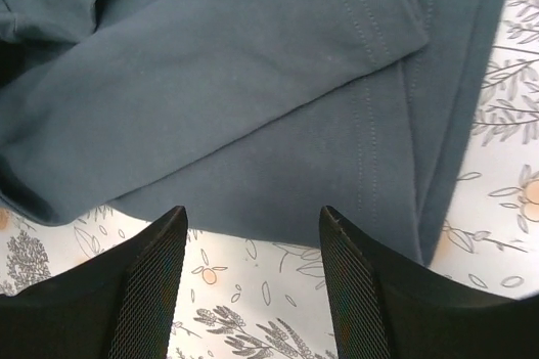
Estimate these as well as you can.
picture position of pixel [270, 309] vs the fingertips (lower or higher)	lower
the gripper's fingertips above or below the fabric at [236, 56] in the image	below
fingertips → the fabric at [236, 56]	83 mm
